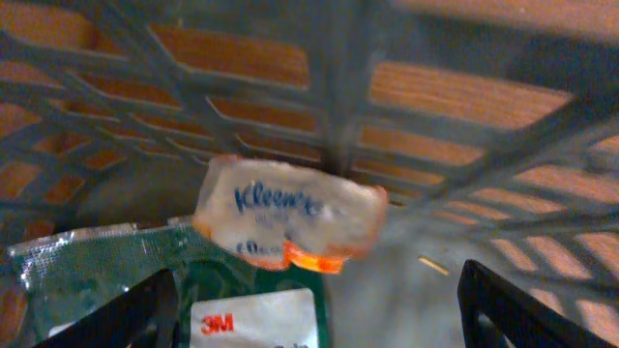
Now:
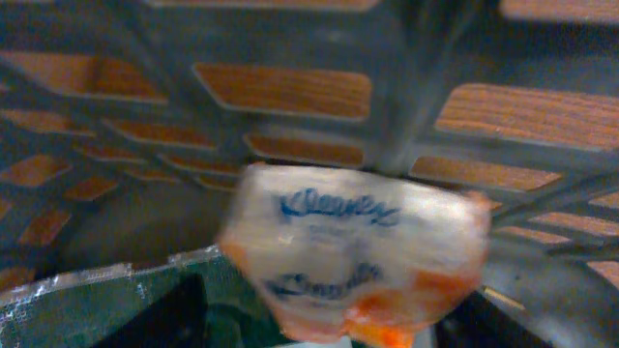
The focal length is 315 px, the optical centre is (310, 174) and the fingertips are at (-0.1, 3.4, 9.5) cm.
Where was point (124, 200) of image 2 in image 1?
[131, 170]
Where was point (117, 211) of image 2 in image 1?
[124, 178]
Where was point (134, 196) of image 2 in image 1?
[140, 167]
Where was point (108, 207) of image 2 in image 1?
[117, 175]
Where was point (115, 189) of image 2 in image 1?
[124, 161]
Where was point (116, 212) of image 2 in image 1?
[123, 179]
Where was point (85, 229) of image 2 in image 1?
[96, 193]
